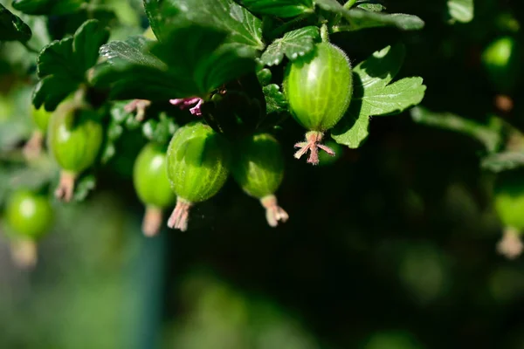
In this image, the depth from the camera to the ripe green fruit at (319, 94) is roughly 15.3 cm.
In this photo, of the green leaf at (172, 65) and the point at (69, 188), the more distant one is the point at (69, 188).
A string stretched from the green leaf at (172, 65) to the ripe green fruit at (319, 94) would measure 2.7 cm.
